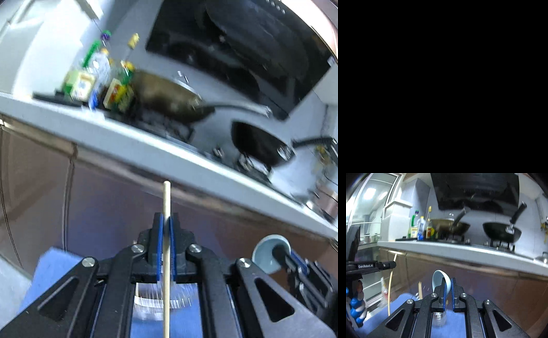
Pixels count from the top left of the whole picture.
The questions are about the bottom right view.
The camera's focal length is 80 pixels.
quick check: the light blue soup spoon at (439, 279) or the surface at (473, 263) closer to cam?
the light blue soup spoon at (439, 279)

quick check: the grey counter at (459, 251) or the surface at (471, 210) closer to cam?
the grey counter at (459, 251)

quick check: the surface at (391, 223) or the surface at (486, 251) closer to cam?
the surface at (486, 251)

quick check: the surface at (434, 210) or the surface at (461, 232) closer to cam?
the surface at (461, 232)

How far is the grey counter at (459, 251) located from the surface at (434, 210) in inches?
~34.0 inches

